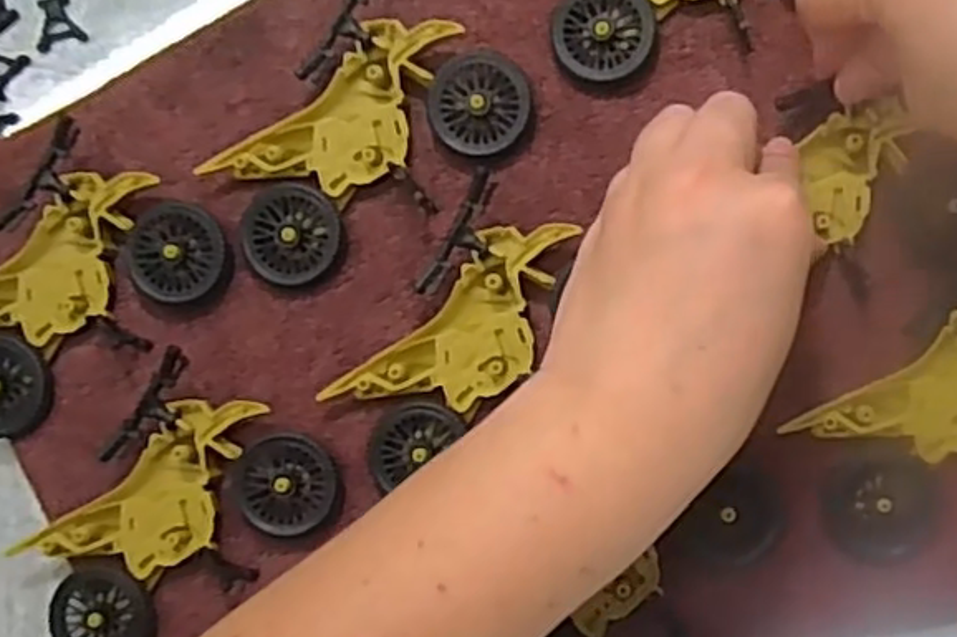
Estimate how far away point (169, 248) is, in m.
0.361
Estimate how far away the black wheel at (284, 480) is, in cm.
35.3
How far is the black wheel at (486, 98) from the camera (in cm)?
36.0
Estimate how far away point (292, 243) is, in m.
0.360
